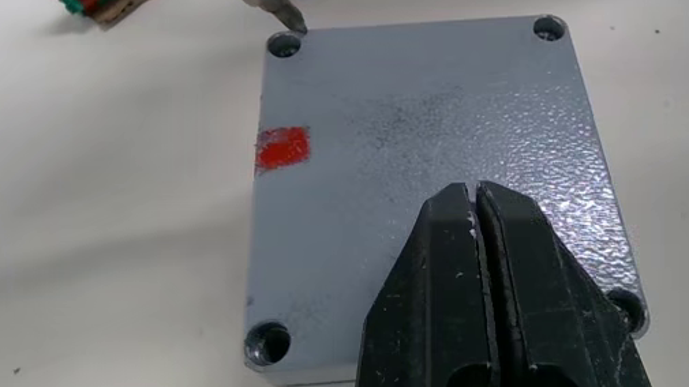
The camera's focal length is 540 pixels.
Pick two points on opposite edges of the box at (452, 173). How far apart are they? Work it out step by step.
Real span ≈ 7.0 cm
Edge pixels: (252, 227), (598, 134)
Span in the image = √((598 - 252)² + (227 - 134)²) = 358 px
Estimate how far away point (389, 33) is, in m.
0.12
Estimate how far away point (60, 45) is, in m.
0.19
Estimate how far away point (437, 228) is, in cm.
8.4
